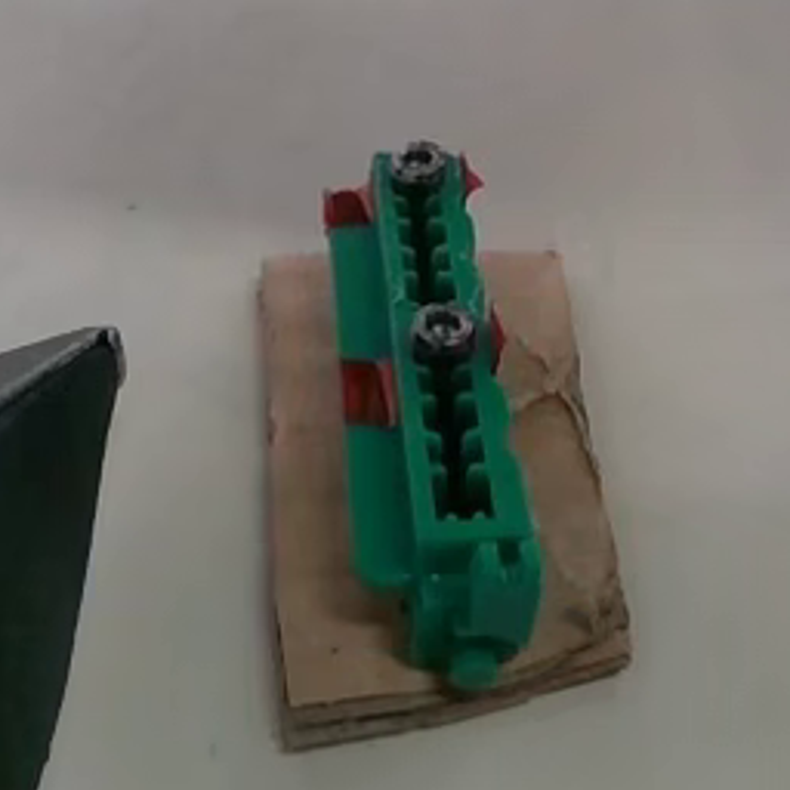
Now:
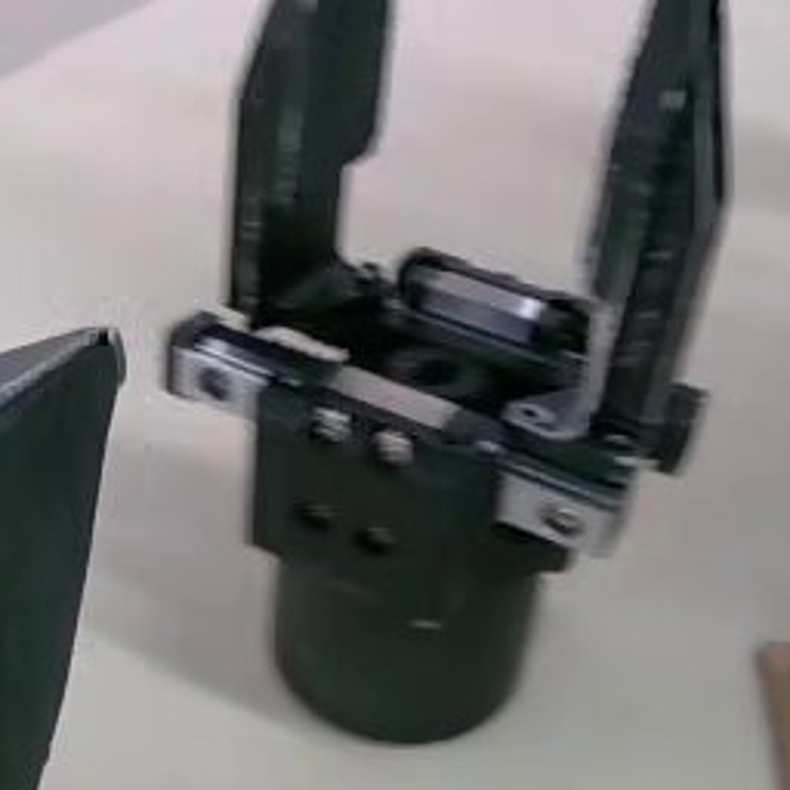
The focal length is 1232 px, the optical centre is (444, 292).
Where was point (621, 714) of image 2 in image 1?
out of view
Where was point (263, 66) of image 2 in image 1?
out of view
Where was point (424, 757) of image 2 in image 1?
out of view
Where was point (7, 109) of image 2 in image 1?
out of view
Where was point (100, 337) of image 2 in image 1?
on the gripper
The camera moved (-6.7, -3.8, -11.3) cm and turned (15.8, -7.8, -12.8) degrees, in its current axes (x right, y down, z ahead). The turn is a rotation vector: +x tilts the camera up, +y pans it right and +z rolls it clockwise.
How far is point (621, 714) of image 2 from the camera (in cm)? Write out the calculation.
Match in image 1: out of view, so can't triangulate
Depth ≈ 21.9 cm
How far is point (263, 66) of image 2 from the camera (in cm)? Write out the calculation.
Match in image 1: out of view, so can't triangulate
Depth ≈ 17.2 cm
